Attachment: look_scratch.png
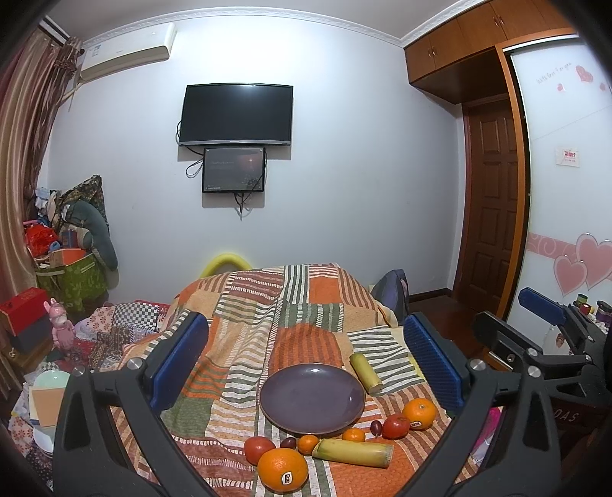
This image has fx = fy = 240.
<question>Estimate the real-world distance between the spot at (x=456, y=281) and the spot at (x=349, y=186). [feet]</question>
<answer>4.9</answer>
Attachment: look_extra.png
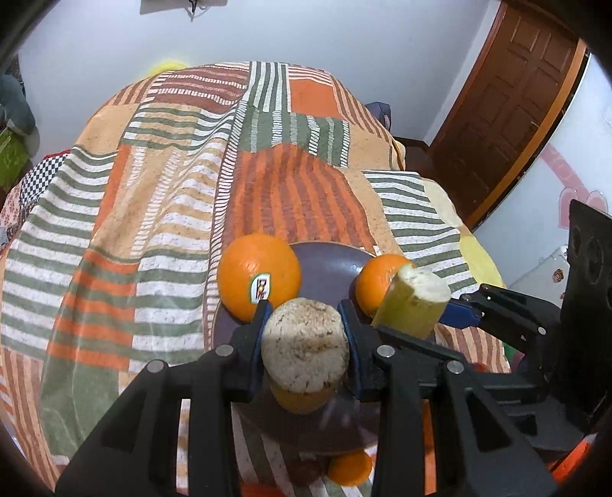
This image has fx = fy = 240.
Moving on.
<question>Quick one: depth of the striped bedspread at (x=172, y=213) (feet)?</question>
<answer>0.7</answer>
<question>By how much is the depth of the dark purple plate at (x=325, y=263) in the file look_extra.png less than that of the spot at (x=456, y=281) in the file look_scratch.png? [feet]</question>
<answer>5.9</answer>
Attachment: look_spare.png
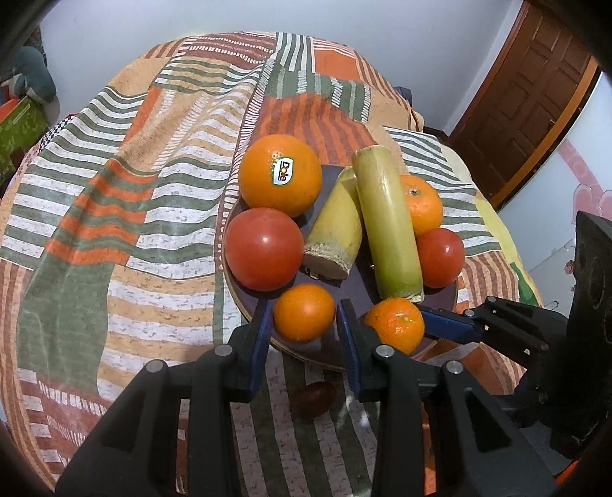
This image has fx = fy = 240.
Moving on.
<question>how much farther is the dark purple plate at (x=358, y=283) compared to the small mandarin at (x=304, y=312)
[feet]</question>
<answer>0.2</answer>
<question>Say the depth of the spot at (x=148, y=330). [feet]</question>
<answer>0.4</answer>
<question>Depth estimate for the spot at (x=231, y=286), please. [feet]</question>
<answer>0.5</answer>
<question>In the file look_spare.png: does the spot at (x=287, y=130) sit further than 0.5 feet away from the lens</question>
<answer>Yes</answer>
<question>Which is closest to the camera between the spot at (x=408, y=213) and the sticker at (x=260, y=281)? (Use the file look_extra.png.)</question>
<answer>sticker at (x=260, y=281)</answer>
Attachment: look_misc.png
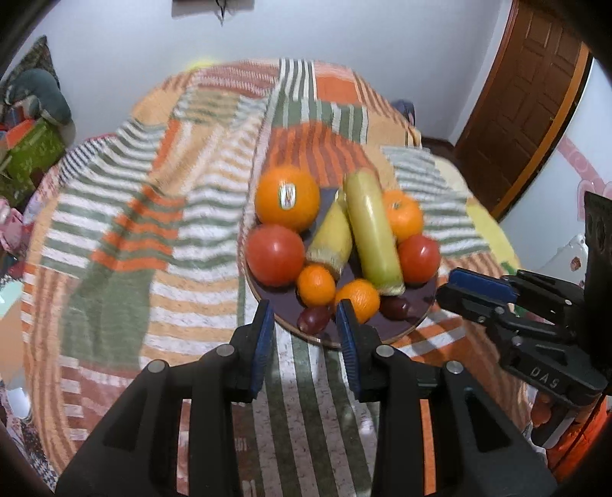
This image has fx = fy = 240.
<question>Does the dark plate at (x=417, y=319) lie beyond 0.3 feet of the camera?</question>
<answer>Yes</answer>
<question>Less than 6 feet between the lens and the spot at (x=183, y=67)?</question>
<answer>Yes</answer>
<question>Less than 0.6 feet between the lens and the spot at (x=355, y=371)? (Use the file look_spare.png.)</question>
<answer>Yes</answer>
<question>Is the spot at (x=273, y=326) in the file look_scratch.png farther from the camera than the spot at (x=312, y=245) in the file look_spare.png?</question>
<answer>Yes</answer>
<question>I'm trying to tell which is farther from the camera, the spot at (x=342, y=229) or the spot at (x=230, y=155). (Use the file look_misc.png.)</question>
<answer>spot at (x=230, y=155)</answer>
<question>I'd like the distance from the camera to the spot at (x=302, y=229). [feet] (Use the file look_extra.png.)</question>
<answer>0.8</answer>
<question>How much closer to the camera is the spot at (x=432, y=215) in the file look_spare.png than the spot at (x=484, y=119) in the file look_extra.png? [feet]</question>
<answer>3.6</answer>
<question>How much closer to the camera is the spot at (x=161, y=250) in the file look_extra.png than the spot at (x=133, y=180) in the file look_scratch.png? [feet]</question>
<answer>3.4</answer>
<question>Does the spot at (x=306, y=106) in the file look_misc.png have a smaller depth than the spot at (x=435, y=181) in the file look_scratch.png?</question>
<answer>Yes</answer>
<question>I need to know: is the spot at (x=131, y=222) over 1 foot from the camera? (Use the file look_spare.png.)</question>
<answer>No</answer>
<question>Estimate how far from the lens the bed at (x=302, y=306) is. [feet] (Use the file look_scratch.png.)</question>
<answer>2.4</answer>
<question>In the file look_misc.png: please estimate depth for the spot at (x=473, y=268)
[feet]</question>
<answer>0.8</answer>
